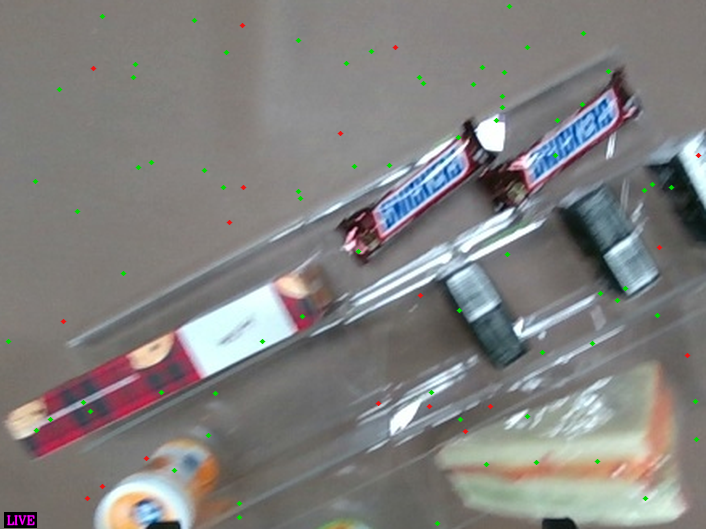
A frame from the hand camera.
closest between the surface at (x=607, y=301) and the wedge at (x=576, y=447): the wedge at (x=576, y=447)
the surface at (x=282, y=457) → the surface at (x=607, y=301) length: 32.0 centimetres
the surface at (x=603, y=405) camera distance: 34.6 centimetres
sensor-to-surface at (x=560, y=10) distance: 51.7 centimetres
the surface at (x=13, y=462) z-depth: 58.1 centimetres
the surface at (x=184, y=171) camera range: 55.2 centimetres
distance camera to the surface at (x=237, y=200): 54.9 centimetres
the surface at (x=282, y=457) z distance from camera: 55.5 centimetres
